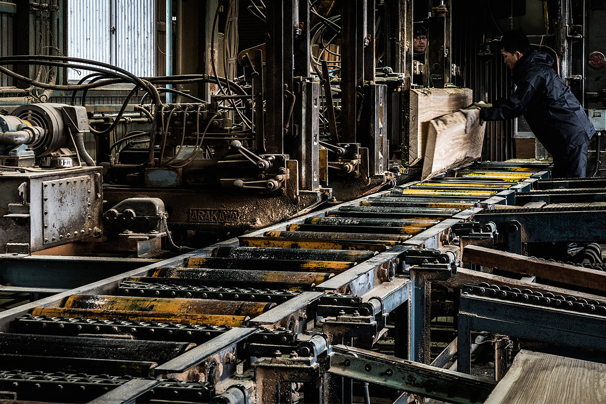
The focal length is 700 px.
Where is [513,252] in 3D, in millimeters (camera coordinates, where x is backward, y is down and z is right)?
(-4379, 317, 1322)

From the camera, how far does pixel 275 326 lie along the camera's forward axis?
2170 mm

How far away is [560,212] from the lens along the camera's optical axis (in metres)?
4.30

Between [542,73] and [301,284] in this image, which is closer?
[301,284]

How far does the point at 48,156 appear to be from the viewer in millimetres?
4543

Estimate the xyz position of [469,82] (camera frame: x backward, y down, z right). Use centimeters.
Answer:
(-967, -166, 231)

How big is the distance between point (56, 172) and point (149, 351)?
2335mm

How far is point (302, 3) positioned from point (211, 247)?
87.0 inches

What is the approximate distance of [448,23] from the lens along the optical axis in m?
8.16

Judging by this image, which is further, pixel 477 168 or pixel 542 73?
pixel 477 168

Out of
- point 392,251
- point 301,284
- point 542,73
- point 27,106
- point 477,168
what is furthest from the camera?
point 477,168

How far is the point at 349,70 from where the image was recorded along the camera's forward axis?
602 cm

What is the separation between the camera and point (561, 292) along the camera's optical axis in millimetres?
3008

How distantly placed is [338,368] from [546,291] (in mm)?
1134

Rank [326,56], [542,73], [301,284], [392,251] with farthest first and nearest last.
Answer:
[326,56], [542,73], [392,251], [301,284]

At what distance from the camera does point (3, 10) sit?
9945 millimetres

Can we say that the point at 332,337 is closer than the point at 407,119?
Yes

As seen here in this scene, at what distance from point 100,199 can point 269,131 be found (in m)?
1.19

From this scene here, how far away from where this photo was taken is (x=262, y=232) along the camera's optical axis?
4035 millimetres

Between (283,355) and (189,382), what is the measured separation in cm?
31

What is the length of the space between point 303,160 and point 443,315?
1826mm

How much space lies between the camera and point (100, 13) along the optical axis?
11.8 metres

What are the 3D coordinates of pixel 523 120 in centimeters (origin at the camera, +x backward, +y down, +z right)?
(-952, -111, 301)
